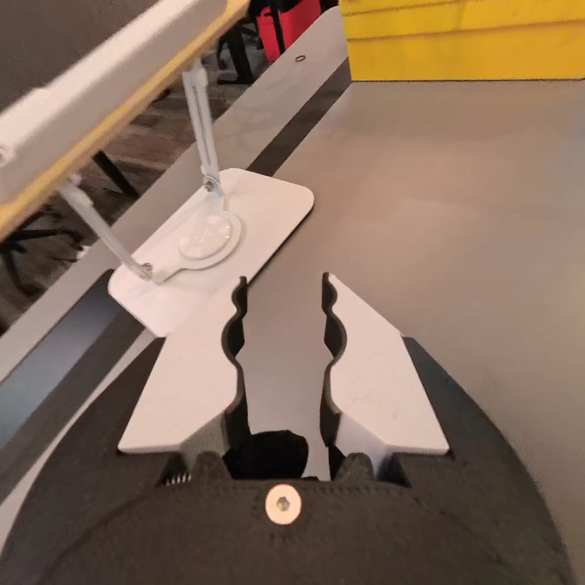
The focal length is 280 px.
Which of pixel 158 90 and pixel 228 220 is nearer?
pixel 158 90

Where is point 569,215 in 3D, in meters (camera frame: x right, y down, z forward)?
(0.224, -0.061, 0.240)

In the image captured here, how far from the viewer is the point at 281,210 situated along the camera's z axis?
0.324 meters

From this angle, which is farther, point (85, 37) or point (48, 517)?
point (85, 37)

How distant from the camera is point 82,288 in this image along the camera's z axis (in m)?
0.346

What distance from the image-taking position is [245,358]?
0.793 feet

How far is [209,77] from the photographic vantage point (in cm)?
251.6

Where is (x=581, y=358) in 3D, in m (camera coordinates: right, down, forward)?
(0.184, 0.043, 0.185)

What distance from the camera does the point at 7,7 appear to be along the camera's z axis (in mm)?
157

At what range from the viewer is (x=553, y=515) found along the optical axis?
149mm

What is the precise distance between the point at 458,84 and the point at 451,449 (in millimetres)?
458

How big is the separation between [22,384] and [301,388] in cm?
30.1

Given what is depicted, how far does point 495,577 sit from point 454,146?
366 mm

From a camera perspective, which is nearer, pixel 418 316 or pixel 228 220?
pixel 418 316

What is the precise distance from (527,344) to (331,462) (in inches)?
6.13

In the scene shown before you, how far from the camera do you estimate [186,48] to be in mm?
204

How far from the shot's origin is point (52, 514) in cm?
4.8

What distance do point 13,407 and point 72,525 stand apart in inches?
13.50

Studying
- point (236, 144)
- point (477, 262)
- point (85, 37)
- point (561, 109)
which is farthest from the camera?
point (236, 144)

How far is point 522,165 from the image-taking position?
0.919 feet

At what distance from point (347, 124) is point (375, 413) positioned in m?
0.406

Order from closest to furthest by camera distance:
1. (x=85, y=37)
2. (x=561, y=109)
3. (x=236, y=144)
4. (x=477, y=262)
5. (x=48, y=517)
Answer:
(x=48, y=517), (x=85, y=37), (x=477, y=262), (x=561, y=109), (x=236, y=144)

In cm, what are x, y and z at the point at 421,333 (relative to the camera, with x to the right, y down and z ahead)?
(9.7, 3.2, 21.7)
